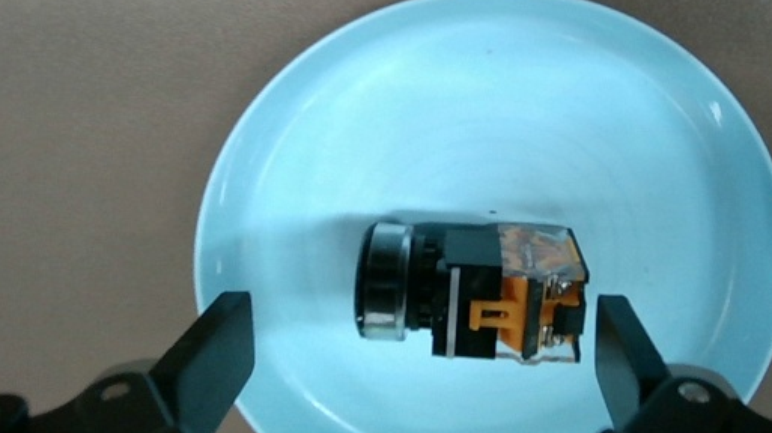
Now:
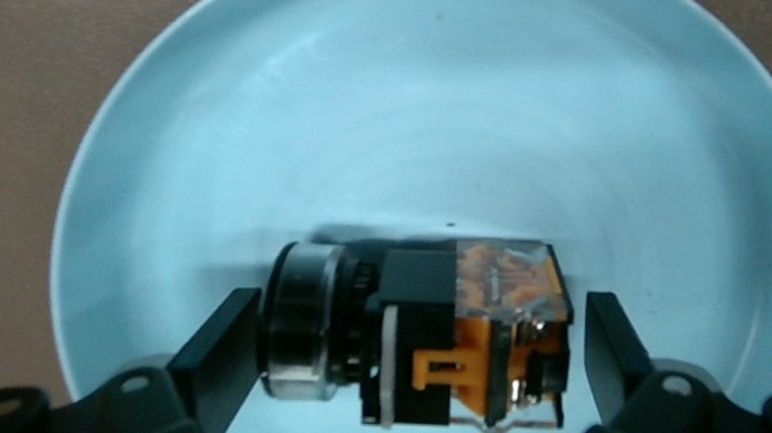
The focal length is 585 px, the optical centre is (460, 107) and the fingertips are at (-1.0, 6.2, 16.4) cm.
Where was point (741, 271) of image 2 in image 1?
[718, 253]
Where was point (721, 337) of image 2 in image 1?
[703, 305]
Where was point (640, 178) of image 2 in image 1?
[640, 178]
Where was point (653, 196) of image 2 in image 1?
[650, 192]
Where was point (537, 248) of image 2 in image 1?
[560, 231]
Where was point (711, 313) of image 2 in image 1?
[695, 287]
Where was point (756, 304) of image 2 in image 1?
[729, 280]
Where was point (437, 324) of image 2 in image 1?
[489, 282]
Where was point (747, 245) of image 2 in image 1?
[723, 233]
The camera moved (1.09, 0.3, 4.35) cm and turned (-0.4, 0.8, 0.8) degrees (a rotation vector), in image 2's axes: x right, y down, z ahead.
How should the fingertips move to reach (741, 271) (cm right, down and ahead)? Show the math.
Match in image 1: (718, 253)
Lens distortion: small
With the camera's turn undone = (718, 253) rotated by (0.4, -0.8, -0.8) degrees = (710, 244)
Parallax in x = 710 − 741 = -31 px
Pixels from centre = 710 − 460 = 250 px
Depth = (focal length × move right − pixels from centre × move ahead) ÷ parallax = (585 × 1.09 − 250 × 4.35) ÷ (-31) = (637.65 − 1087.5) ÷ (-31) = -449.85 ÷ (-31) = 14.5 cm
Right of the camera = (x − centre x) × depth ÷ focal length = (741 − 460) × 14.5 ÷ 585 = 7.0 cm
Down from the camera = (y − centre y) × depth ÷ focal length = (271 − 107) × 14.5 ÷ 585 = 4.1 cm
From the fingertips = (right, down, depth) − fingertips = (7.0, 4.1, 14.5) − (-1.0, 6.2, 16.4) = (8.0, -2.1, -1.9) cm
Is that point where the fingertips would close? no
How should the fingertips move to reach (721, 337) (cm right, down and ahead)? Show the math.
Match in image 1: (703, 305)
Lens distortion: small
With the camera's turn undone = (703, 305) rotated by (0.4, -0.8, -0.8) degrees = (696, 296)
Parallax in y = 296 − 337 = -41 px
Pixels from centre = 296 − 107 = 189 px
Depth = (focal length × move down − pixels from centre × move ahead) ÷ parallax = (585 × 0.3 − 189 × 4.35) ÷ (-41) = (175.5 − 822.15) ÷ (-41) = -646.65 ÷ (-41) = 15.8 cm
Right of the camera = (x − centre x) × depth ÷ focal length = (721 − 460) × 15.8 ÷ 585 = 7.0 cm
Down from the camera = (y − centre y) × depth ÷ focal length = (337 − 107) × 15.8 ÷ 585 = 6.2 cm
From the fingertips = (right, down, depth) − fingertips = (7.0, 6.2, 15.8) − (-1.0, 6.2, 16.4) = (8.0, 0.0, -0.6) cm
Is that point where the fingertips would close? no
